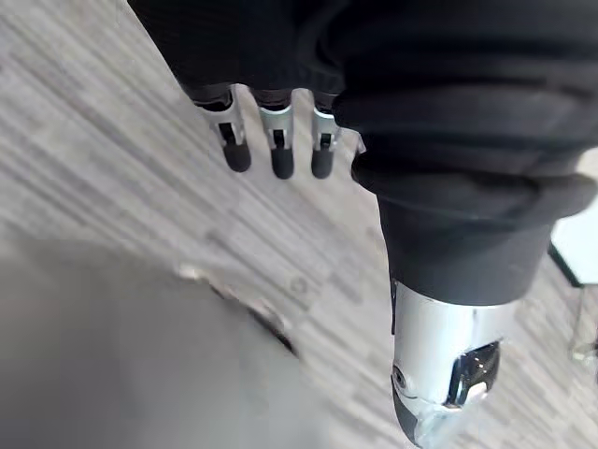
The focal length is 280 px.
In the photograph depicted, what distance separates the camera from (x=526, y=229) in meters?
0.069

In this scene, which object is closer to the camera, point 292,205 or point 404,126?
point 404,126

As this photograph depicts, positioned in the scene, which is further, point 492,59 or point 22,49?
point 22,49

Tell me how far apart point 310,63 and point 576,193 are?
2.76 inches

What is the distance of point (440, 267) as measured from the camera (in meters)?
0.080

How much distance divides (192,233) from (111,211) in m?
0.152

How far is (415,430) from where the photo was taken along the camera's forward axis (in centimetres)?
12.7

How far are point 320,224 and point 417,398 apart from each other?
2.050 feet

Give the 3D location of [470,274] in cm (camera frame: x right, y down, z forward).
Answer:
(4.4, 1.1, 7.7)

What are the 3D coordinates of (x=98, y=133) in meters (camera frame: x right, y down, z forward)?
(-0.401, -0.191, 0.543)

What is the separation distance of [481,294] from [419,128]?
51 mm

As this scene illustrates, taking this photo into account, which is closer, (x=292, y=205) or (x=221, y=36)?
(x=221, y=36)

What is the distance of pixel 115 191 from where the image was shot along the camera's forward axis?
1.814 ft

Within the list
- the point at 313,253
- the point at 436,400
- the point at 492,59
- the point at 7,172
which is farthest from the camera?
the point at 313,253

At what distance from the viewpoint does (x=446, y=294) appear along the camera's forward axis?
0.273ft

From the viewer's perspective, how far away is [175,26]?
0.078m

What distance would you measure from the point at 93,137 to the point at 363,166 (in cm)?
64.8

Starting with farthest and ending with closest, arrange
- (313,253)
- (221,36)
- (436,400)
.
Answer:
(313,253) → (436,400) → (221,36)

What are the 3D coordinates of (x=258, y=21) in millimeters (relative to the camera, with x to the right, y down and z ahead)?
(-12, -51, 69)

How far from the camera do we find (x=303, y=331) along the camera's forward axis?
0.720 metres

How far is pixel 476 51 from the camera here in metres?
0.050

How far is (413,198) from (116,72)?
70.2cm

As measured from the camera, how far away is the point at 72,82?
52.8 centimetres
